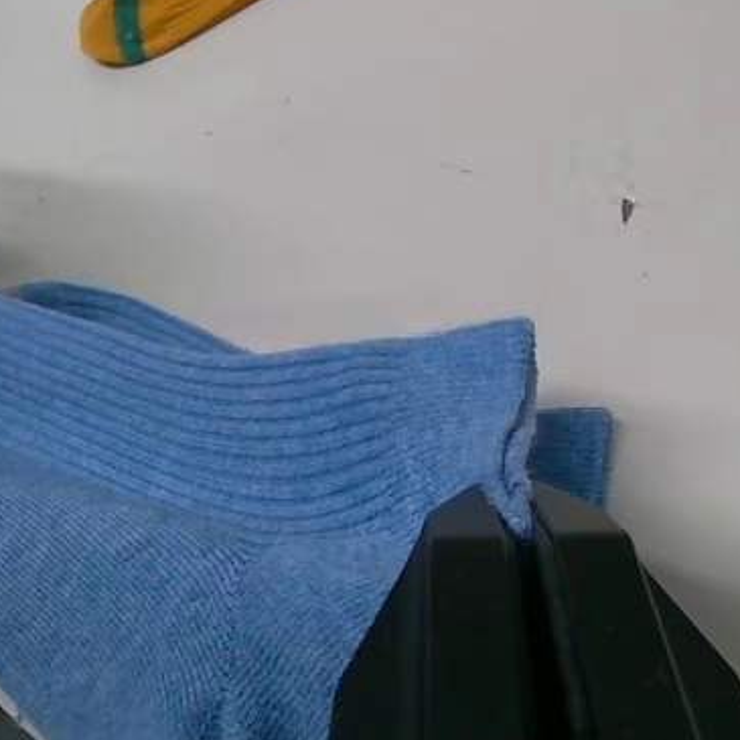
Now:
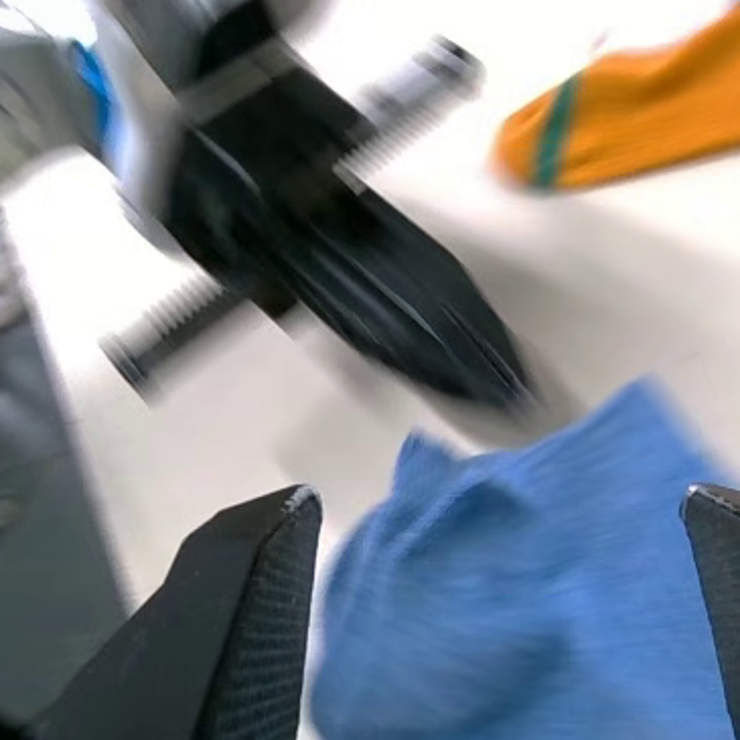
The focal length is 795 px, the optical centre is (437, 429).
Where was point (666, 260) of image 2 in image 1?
[247, 78]
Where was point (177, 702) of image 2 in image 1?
on the gripper
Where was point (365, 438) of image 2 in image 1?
hidden
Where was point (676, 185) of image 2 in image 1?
[244, 22]
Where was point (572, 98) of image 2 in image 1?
out of view
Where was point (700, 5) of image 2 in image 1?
out of view
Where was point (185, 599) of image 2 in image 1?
on the gripper
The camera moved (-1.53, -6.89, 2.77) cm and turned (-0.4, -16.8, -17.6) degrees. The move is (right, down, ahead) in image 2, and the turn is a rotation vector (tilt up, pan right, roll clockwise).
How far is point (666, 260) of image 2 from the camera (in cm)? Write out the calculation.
In image 1: (247, 78)
Lens distortion: small
Corrected for the turn = (247, 78) rotated by (0.4, 16.8, 17.6) degrees = (595, 68)
Parallax in y = 68 - 260 = -192 px
Pixels from centre = 68 - 429 = -361 px
Depth = (focal length * move down - pixels from centre * move ahead) / parallax = (795 * (-6.89) - (-361) * 2.77) / (-192) = (-5477.55 - (-999.97)) / (-192) = -4477.58 / (-192) = 23.3 cm
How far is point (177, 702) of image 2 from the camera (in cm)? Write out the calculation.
In image 1: it moves with the camera, so can't triangulate
Estimated depth ~ 6.0 cm
